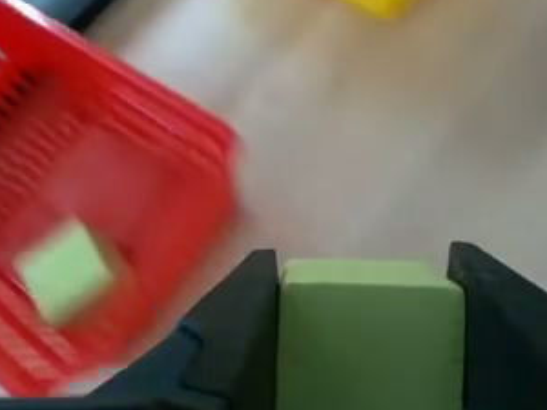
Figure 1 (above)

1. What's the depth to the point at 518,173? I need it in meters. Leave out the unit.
0.236
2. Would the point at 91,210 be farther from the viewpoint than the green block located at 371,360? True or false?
true
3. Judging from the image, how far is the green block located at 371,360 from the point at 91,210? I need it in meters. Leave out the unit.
0.215
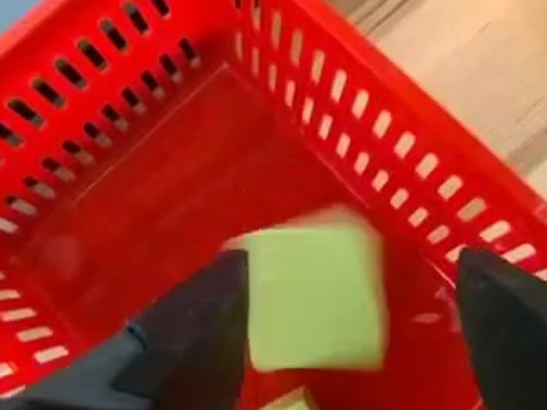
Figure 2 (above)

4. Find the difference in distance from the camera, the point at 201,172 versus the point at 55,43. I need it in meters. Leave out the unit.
0.043
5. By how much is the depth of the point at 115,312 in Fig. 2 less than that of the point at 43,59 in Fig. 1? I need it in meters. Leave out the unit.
0.120
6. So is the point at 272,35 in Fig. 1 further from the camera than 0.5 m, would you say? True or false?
false
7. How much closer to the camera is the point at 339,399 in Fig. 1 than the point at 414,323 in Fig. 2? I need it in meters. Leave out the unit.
0.076
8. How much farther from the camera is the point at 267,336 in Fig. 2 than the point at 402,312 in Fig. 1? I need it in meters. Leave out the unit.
0.039
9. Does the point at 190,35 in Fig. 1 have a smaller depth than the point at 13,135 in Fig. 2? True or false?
false
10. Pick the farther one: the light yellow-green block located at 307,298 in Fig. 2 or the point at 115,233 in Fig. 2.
point at 115,233 in Fig. 2
